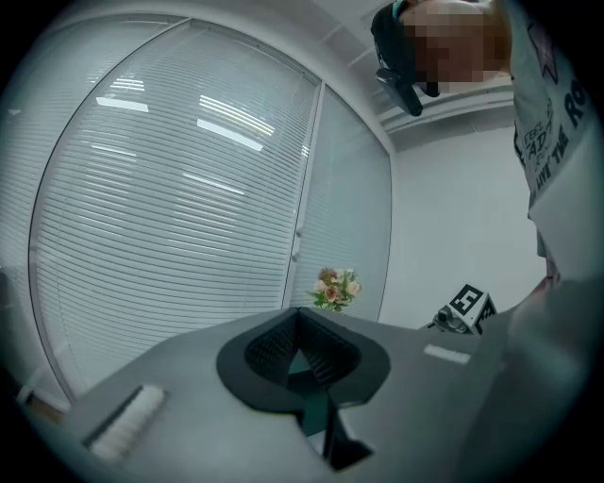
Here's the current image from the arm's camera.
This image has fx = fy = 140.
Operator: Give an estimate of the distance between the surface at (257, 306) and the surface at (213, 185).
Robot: 48.0 cm
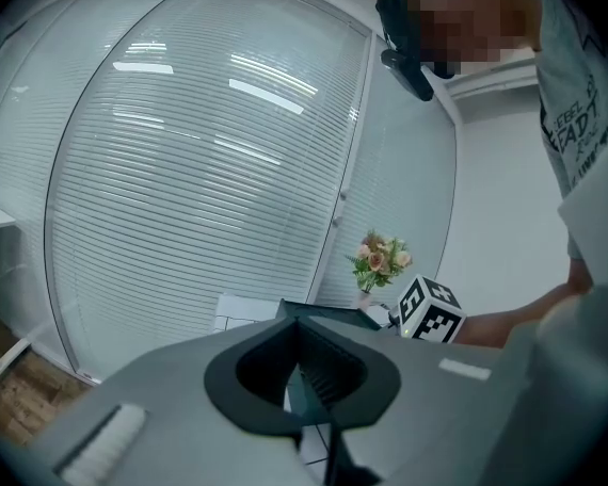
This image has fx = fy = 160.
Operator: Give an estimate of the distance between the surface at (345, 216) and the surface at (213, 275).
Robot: 52.2 cm
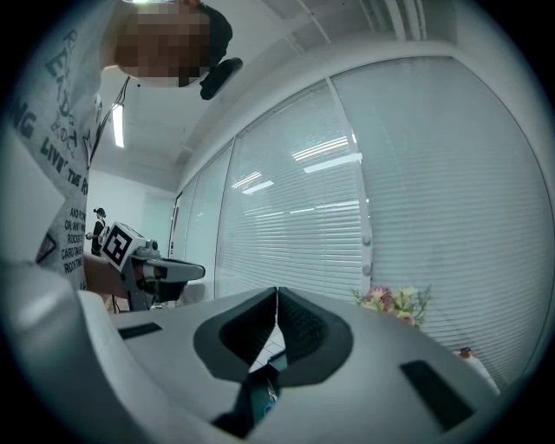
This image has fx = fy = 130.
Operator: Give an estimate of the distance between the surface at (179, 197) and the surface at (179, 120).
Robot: 189.2 cm
